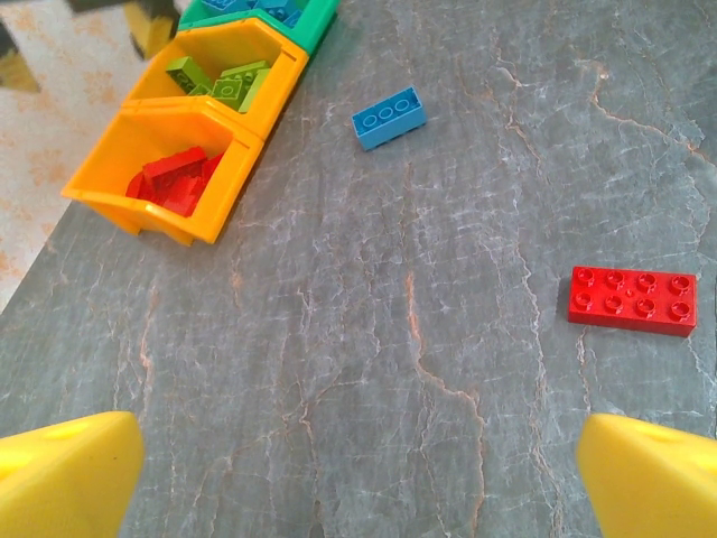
Q1. I'm about to grab the red brick at (630, 300). How wide is it?
(1) 0.076 m
(2) 0.166 m
(3) 0.035 m
A1. (3)

Q2. Is the red brick at (630, 300) nearer the camera than the blue brick at (389, 118), or is it the reverse?
(1) the blue brick
(2) the red brick
A2. (2)

